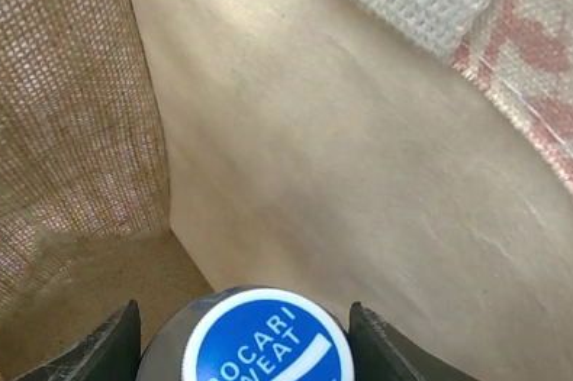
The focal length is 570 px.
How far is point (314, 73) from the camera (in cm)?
11.8
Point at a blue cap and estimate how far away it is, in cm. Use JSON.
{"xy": [267, 364], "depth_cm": 10.8}
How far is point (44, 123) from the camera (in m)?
0.17
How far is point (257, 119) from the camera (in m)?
0.15
